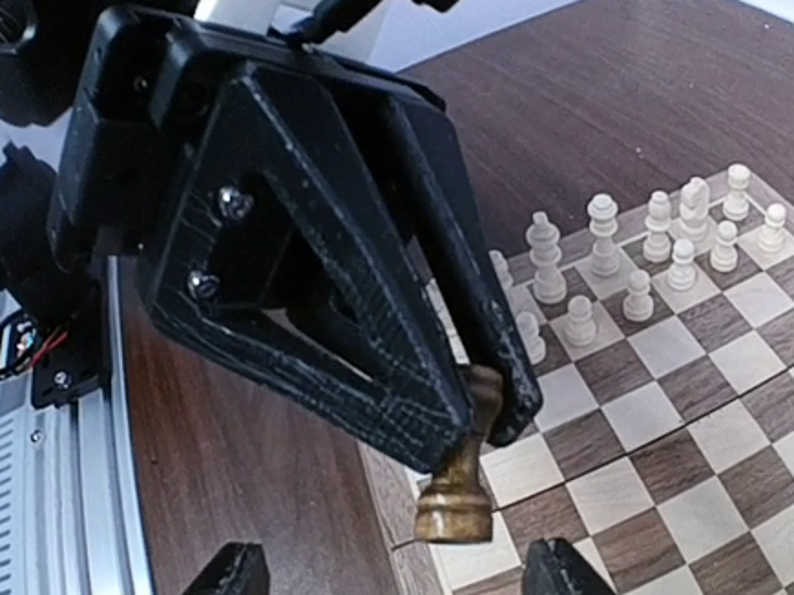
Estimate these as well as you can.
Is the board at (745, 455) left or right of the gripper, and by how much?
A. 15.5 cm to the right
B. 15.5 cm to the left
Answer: A
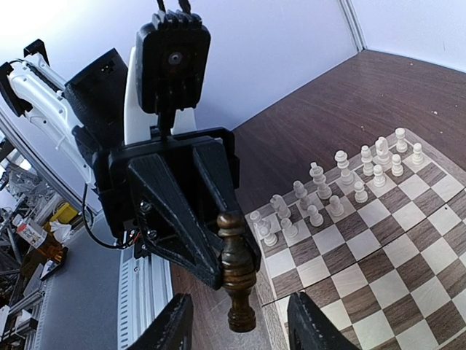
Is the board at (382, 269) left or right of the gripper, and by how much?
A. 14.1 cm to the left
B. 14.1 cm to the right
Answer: B
